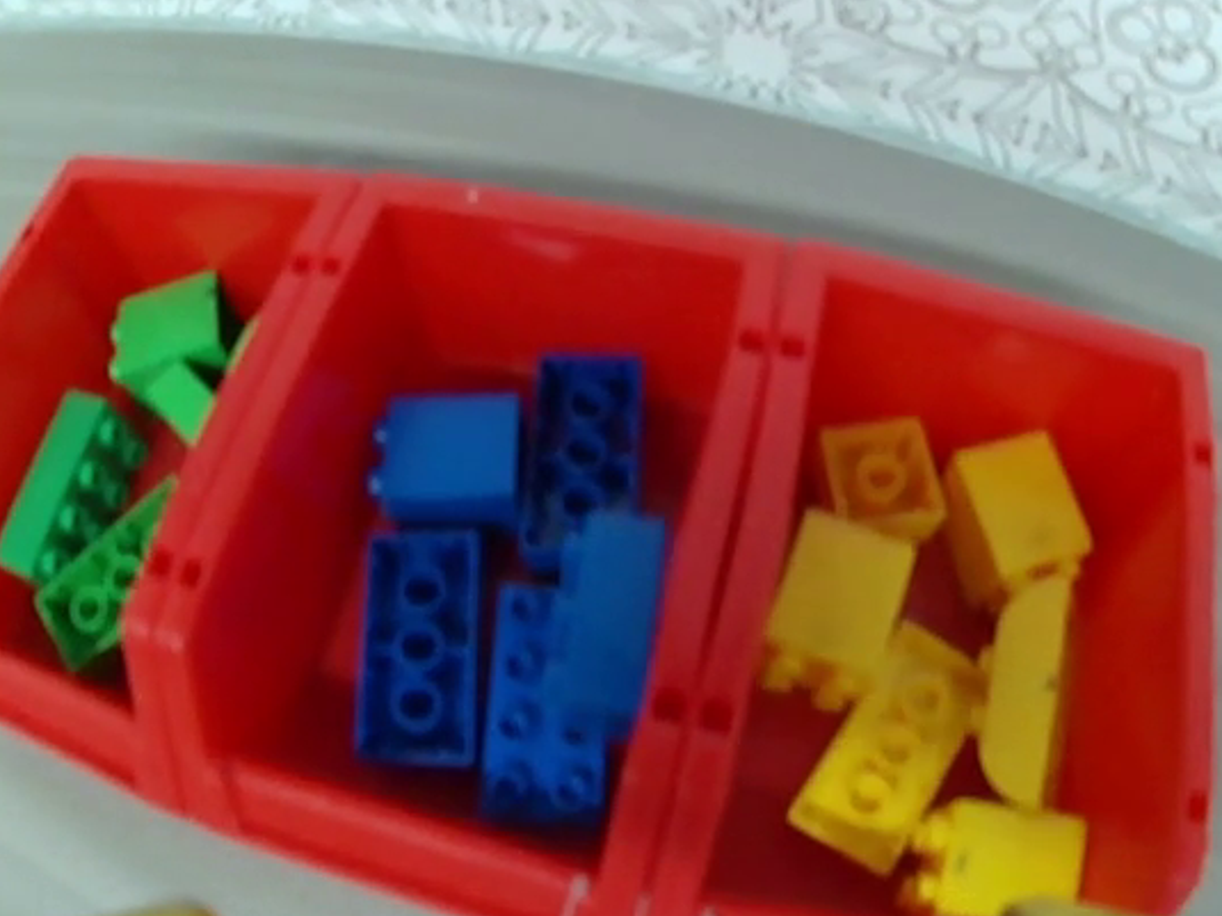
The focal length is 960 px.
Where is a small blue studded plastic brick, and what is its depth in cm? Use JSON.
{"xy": [446, 448], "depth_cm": 26.4}
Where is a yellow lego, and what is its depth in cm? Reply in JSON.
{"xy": [1017, 528], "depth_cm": 24.8}
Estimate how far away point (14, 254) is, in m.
0.25
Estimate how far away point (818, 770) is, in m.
0.24
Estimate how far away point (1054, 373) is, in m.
0.24
